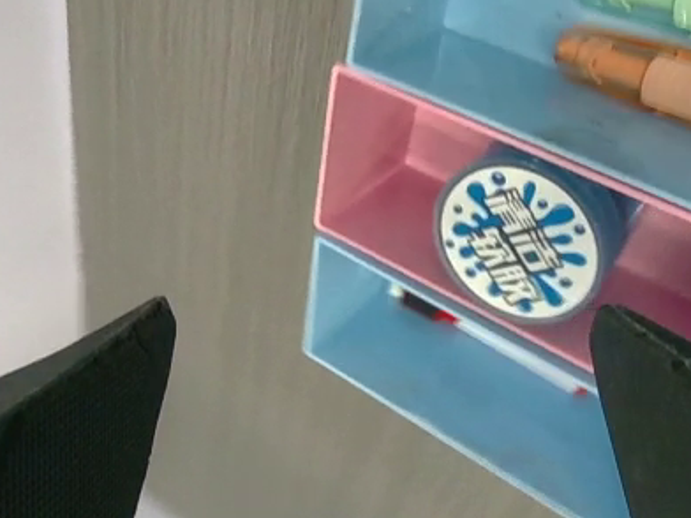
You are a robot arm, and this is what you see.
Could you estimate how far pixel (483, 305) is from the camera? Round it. Pixel (483, 305) sits about 0.26 m away.
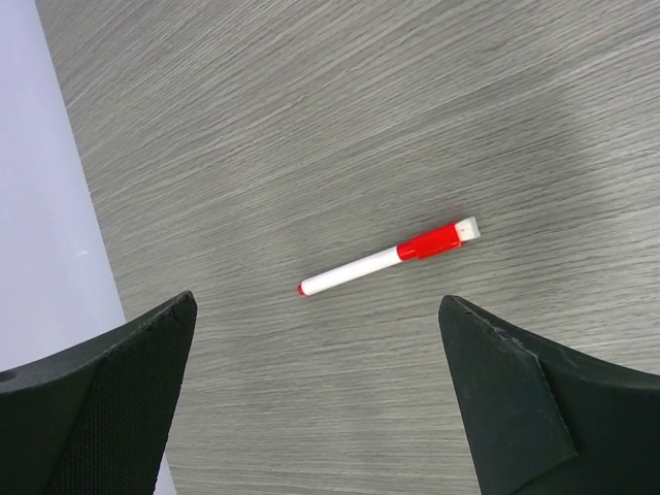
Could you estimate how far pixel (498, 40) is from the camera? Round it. Pixel (498, 40) sits about 0.18 m away.
